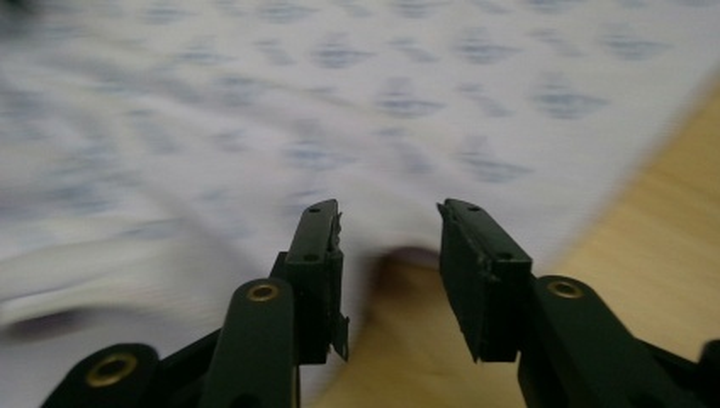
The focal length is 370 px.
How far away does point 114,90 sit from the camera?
0.714 feet

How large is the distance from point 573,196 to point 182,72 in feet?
0.739

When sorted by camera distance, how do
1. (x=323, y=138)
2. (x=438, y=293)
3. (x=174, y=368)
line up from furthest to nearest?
1. (x=323, y=138)
2. (x=438, y=293)
3. (x=174, y=368)

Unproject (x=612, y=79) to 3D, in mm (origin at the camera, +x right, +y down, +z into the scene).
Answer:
(137, -67, 198)

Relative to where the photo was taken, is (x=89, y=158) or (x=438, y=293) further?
(x=89, y=158)

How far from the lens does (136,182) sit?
0.188 metres

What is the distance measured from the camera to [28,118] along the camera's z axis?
0.211m

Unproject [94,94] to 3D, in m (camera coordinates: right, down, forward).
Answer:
(-0.157, -0.065, 0.217)

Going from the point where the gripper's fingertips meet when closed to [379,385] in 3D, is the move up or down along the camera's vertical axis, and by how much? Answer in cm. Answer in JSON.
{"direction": "down", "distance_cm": 6.4}

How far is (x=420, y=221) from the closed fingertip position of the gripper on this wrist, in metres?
0.063

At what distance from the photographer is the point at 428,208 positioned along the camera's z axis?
0.175m

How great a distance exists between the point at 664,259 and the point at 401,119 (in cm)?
13.5

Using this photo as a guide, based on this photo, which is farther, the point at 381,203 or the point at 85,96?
the point at 85,96

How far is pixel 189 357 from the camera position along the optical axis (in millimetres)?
63

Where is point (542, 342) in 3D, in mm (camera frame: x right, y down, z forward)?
(32, 24, 64)

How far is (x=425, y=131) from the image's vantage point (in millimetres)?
189

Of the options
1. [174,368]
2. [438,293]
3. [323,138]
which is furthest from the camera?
[323,138]

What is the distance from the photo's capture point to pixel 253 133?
199 millimetres

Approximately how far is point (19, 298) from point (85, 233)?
0.036m

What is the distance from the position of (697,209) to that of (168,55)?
0.977 ft

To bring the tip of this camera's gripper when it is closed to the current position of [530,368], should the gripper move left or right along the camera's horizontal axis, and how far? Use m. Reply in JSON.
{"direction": "right", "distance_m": 0.023}

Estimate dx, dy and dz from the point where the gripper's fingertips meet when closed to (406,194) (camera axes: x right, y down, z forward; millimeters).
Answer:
(14, -11, 65)

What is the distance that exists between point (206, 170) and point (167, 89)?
67mm

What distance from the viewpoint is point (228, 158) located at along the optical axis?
19.3cm

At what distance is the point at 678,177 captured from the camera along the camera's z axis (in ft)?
0.578

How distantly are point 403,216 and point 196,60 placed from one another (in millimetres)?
162

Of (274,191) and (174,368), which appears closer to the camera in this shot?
(174,368)
